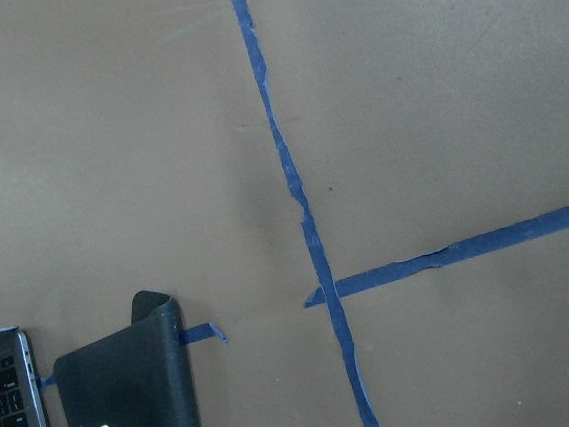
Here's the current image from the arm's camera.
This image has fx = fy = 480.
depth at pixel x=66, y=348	0.39 m
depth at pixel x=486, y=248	0.25 m
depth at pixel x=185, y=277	0.34 m
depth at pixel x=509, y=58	0.25 m
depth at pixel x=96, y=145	0.38 m
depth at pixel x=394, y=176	0.27 m
